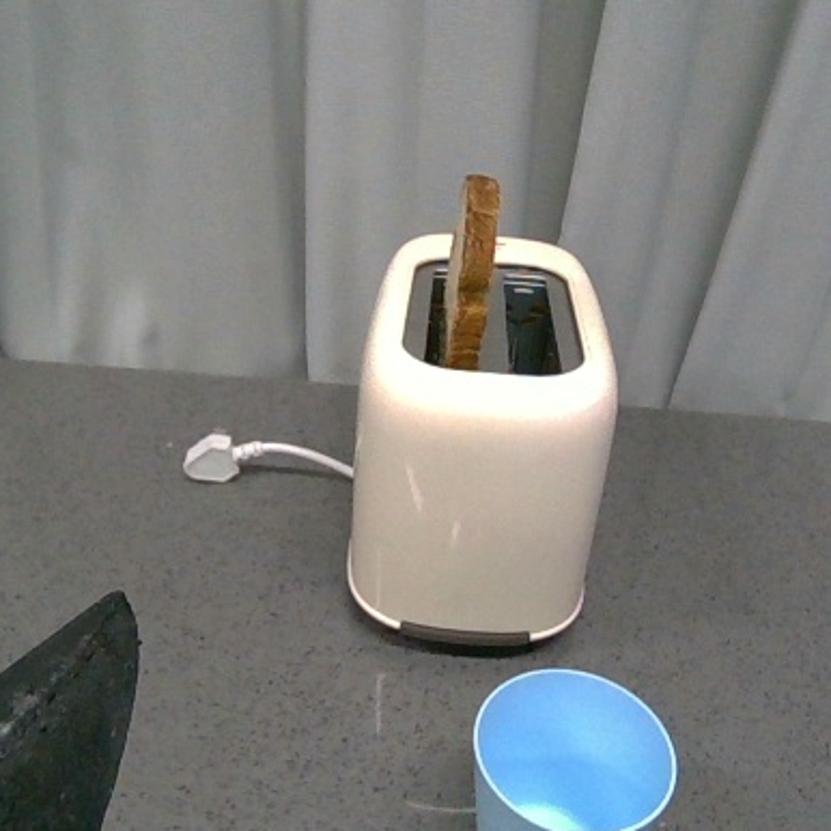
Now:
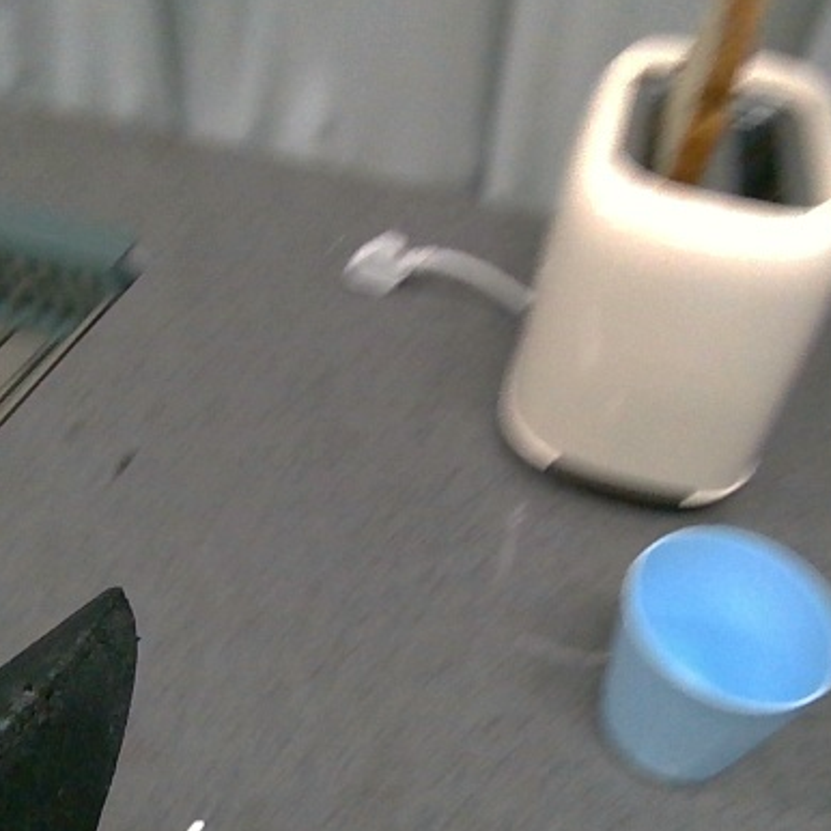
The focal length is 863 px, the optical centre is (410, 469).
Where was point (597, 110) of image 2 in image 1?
[382, 304]
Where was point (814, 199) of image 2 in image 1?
[574, 361]
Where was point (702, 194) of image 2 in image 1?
[479, 372]
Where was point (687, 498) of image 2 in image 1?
[529, 638]
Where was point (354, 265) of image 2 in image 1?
[190, 463]
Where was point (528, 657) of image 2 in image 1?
[403, 827]
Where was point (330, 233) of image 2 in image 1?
[162, 436]
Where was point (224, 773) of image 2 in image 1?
out of view
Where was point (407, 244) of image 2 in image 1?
[238, 435]
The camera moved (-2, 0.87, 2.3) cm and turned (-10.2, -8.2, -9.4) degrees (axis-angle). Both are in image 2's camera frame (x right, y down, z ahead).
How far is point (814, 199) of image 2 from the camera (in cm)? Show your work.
Match in image 1: (574, 361)
Lens distortion: small
Without the rotation = (574, 361) rotated by (10.2, 8.2, 9.4) degrees = (745, 234)
Parallax in x = 745 - 814 = -69 px
Pixels from centre = 745 - 410 = 335 px
Depth = (focal length · move right - pixels from centre · move ahead) / parallax = (863 · (-2) - 335 · 2.3) / (-69) = (-1726 - 770.5) / (-69) = -2496.5 / (-69) = 36.2 cm
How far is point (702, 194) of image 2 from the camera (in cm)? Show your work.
Match in image 1: (479, 372)
Lens distortion: small
Without the rotation = (479, 372) rotated by (10.2, 8.2, 9.4) degrees = (639, 232)
Parallax in x = 639 - 702 = -63 px
Pixels from centre = 639 - 410 = 229 px
Depth = (focal length · move right - pixels from centre · move ahead) / parallax = (863 · (-2) - 229 · 2.3) / (-63) = (-1726 - 526.7) / (-63) = -2252.7 / (-63) = 35.8 cm
